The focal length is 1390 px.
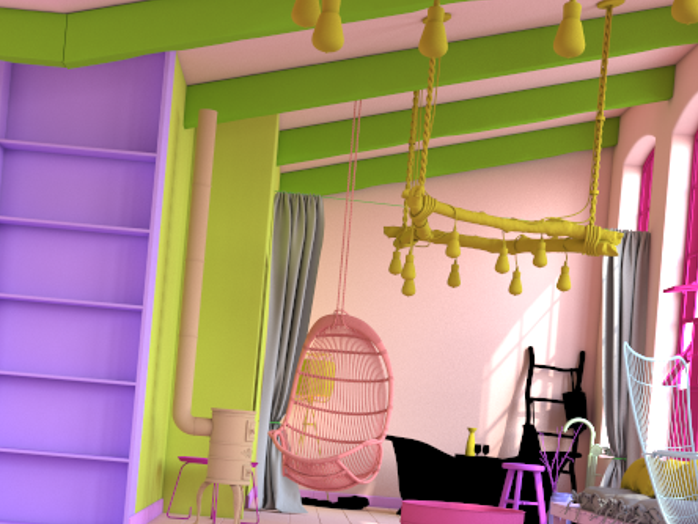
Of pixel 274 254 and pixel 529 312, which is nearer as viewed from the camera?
pixel 274 254

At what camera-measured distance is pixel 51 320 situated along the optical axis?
8756 millimetres

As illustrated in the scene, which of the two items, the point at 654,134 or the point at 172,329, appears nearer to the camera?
the point at 172,329

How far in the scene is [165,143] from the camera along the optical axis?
8.88m

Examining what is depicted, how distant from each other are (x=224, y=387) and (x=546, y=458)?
3.26 meters

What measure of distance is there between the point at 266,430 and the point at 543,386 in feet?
11.4

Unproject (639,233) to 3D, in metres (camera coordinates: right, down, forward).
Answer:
(2.57, -0.24, 12.46)

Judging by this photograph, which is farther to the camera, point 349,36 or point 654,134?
point 654,134

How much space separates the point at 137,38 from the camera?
7.93 meters

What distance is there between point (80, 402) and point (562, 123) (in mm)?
6945

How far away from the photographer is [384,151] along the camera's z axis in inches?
546

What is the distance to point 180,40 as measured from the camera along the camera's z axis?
7.94 meters

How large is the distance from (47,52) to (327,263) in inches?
256

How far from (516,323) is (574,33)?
31.9ft

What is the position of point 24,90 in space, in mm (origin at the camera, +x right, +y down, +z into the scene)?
(-2043, -1069, 8909)

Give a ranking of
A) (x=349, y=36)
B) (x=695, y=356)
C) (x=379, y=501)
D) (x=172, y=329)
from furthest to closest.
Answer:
(x=379, y=501) → (x=695, y=356) → (x=172, y=329) → (x=349, y=36)

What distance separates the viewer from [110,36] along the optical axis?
7.92 meters

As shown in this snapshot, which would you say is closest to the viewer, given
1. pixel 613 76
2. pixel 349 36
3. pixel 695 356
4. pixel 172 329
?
pixel 349 36

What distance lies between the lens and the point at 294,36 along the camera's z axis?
9.24 metres

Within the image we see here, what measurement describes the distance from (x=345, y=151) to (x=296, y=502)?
3026mm

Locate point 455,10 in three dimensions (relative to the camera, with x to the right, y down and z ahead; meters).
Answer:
(0.69, -1.63, 9.29)

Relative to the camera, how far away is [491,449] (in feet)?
45.8

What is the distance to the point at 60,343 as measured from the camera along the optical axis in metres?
8.74
